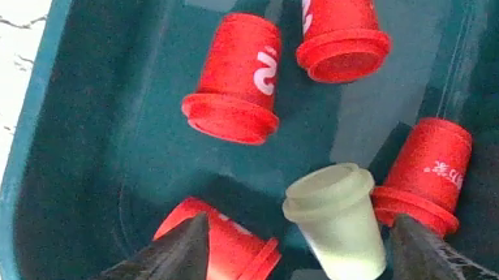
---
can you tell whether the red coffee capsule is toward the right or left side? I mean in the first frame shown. right
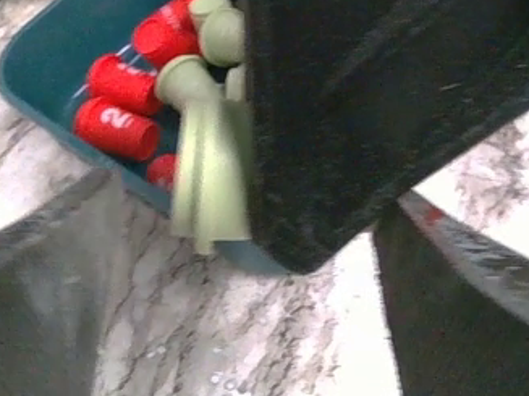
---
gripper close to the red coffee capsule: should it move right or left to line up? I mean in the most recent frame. left
